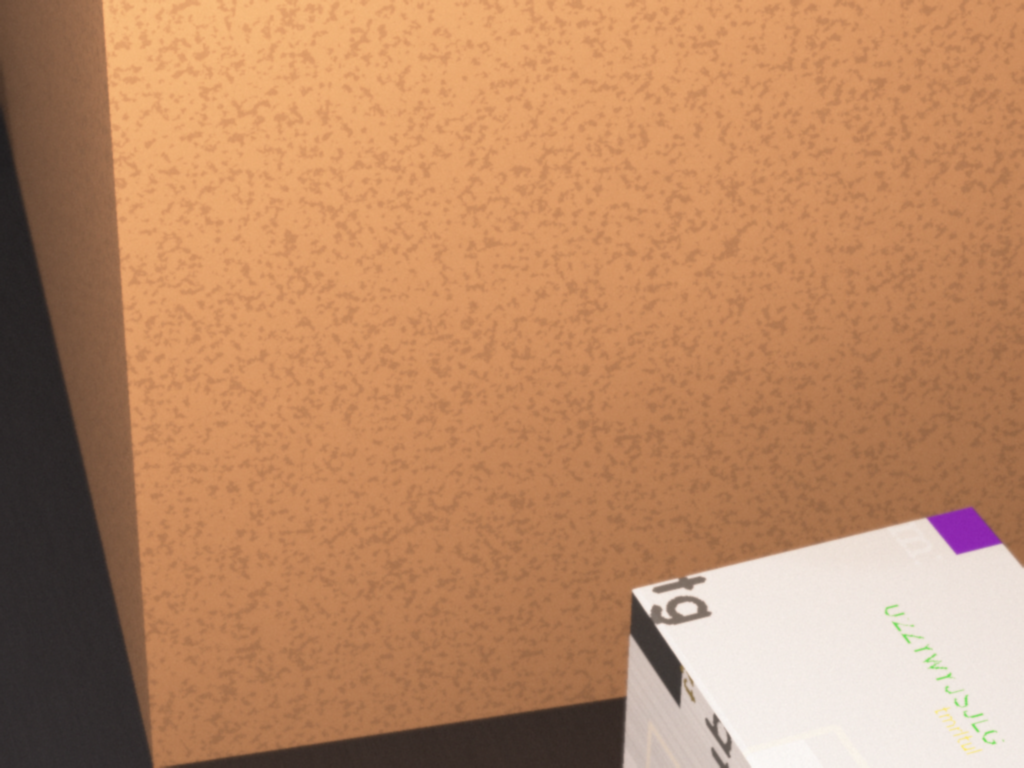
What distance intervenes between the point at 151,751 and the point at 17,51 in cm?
19.5

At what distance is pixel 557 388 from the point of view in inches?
23.07

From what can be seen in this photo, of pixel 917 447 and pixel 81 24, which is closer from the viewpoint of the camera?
pixel 81 24

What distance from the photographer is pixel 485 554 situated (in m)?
0.604

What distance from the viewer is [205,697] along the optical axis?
0.608 meters

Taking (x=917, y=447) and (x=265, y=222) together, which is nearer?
(x=265, y=222)

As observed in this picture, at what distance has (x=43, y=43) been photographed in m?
0.654

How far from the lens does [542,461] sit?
59.5 cm

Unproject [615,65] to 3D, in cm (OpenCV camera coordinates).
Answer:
(1.8, -5.5, 54.9)

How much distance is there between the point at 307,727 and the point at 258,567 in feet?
0.138

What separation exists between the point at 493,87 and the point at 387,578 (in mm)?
106

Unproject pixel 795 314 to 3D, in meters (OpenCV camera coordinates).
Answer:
(0.052, -0.013, 0.590)

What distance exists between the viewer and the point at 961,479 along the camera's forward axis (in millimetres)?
623

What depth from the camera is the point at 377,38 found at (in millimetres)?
535

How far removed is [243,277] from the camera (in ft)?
1.822

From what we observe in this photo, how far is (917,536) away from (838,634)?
0.105 feet

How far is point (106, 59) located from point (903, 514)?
0.192 metres

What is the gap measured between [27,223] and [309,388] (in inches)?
8.67

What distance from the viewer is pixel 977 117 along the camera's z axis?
0.574m

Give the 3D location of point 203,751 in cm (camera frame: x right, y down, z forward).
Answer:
(-6.0, 7.1, 61.5)

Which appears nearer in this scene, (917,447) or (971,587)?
(971,587)
